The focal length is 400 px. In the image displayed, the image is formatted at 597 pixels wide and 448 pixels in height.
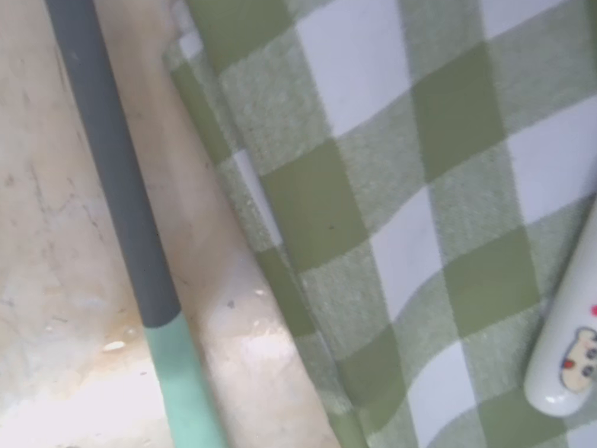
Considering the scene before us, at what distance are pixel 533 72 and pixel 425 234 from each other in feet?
0.13

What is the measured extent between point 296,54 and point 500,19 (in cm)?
4.5

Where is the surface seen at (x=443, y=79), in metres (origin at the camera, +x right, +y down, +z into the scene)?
(0.030, -0.030, 0.103)

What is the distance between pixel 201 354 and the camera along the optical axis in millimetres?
117

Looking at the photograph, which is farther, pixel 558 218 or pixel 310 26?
pixel 558 218

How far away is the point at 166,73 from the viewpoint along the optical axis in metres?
0.10

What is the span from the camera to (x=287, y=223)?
0.327 feet

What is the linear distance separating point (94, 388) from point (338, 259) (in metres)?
0.08

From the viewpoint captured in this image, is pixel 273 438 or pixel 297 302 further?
pixel 273 438

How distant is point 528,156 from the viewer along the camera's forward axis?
117 millimetres

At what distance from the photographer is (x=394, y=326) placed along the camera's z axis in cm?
11.2

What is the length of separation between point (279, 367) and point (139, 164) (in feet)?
0.23

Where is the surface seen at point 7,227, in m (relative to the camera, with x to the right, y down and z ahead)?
(-0.080, 0.001, 0.094)

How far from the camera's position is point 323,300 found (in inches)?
4.09

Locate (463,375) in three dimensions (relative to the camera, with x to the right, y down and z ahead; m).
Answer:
(0.046, 0.042, 0.132)

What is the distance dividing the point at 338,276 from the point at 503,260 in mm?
48

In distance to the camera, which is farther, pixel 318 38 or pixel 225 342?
pixel 225 342

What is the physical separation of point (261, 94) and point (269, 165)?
0.01m

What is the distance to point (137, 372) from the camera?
0.11 metres

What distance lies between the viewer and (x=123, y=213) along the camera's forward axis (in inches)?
3.76

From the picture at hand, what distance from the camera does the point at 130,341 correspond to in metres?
0.11
